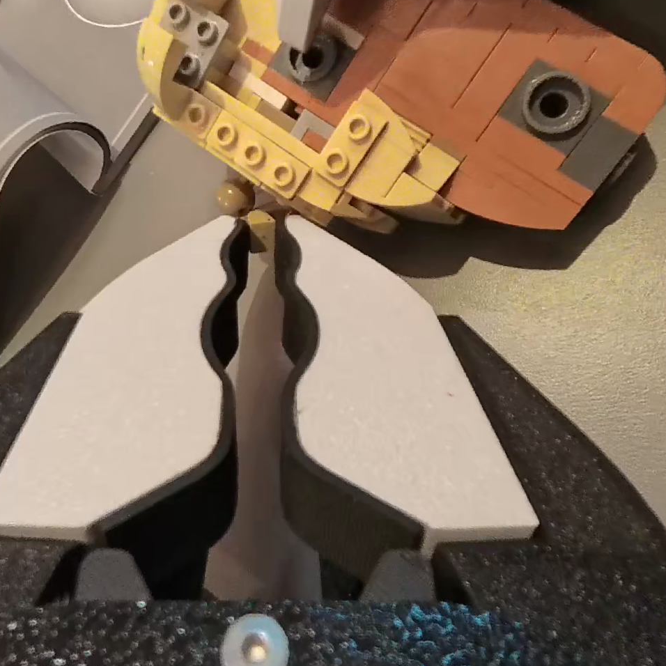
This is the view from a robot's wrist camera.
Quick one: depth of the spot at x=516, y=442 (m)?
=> roughly 0.079 meters
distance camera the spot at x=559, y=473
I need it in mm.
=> roughly 76 millimeters
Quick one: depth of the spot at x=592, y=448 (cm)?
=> roughly 7.9 centimeters
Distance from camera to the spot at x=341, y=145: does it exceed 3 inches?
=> yes
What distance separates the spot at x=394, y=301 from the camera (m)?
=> roughly 0.100 meters
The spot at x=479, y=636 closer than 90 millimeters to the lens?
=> yes
